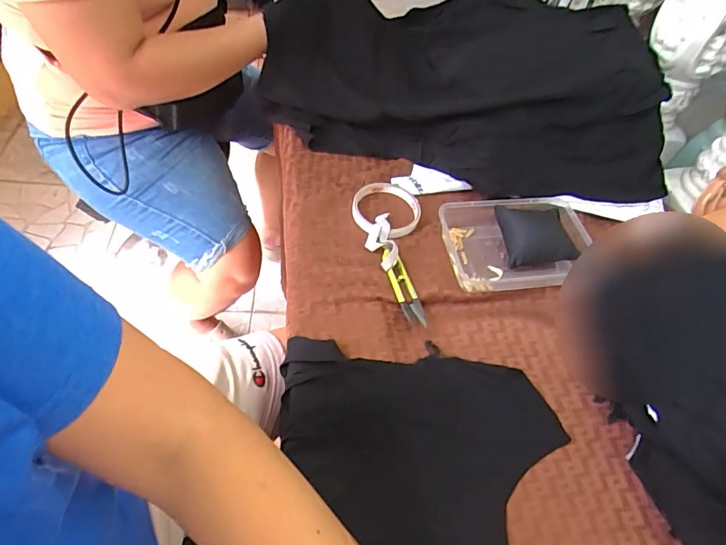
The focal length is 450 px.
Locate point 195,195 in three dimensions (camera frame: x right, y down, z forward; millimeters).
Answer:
(-280, -129, 756)

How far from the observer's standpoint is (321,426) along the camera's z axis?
415mm

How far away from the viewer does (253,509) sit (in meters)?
0.28

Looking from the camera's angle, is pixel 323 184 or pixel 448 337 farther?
pixel 323 184

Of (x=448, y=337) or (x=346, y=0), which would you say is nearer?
(x=448, y=337)

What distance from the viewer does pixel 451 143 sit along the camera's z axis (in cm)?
63.3

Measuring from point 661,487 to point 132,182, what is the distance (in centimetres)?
78.2

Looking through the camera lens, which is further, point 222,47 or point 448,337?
point 222,47

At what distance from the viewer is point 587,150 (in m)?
0.61

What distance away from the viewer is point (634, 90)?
1.998ft

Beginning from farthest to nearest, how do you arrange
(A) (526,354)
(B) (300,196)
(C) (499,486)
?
(B) (300,196)
(A) (526,354)
(C) (499,486)

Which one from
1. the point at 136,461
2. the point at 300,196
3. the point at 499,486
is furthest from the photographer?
the point at 300,196

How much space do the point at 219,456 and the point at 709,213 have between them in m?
0.71

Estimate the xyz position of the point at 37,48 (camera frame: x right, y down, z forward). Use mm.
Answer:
(-449, -309, 621)

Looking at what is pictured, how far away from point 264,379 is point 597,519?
1.248ft

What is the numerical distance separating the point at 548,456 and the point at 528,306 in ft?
0.56

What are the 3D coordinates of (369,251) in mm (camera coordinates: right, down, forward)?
(8, -24, 527)

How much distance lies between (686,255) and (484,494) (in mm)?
346

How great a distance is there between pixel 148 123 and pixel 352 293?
476mm

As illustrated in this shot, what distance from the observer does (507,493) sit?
41.1 centimetres

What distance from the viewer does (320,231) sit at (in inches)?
21.00

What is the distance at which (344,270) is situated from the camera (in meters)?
0.51

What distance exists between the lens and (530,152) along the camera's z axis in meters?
0.61
